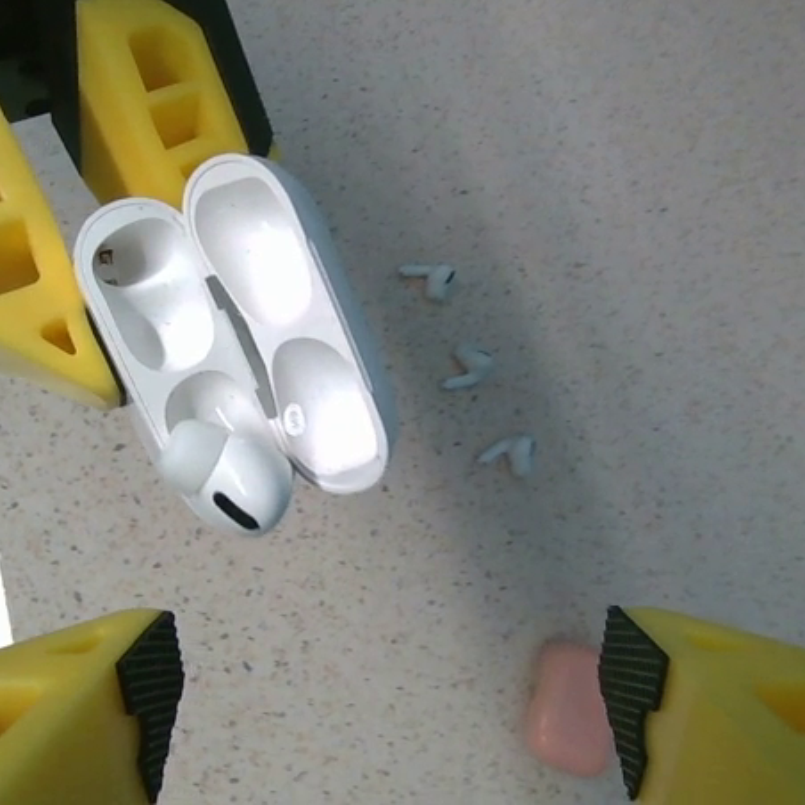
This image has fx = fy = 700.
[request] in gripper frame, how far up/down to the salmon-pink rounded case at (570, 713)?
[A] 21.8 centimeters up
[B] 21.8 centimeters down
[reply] [B] 21.8 centimeters down
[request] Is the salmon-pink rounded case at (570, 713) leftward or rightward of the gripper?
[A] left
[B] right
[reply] [B] right
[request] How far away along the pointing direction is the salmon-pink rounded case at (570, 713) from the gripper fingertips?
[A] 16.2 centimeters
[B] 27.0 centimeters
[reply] [A] 16.2 centimeters
